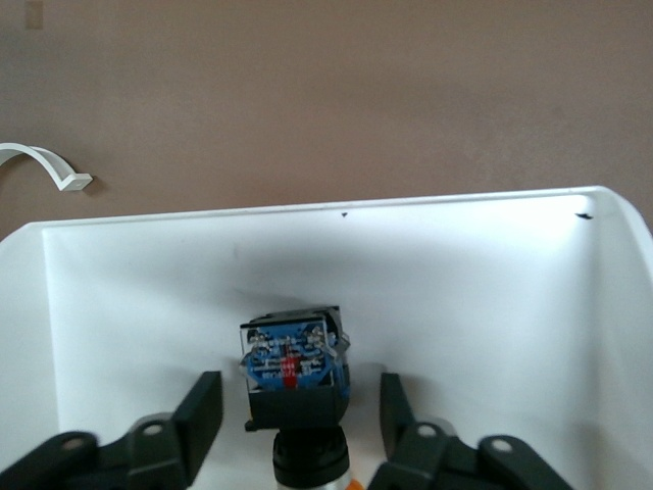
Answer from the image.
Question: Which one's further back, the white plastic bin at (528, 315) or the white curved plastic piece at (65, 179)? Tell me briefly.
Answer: The white curved plastic piece, by depth.

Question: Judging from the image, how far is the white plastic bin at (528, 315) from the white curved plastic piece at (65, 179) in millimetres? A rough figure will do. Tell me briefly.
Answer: The distance is about 453 millimeters.

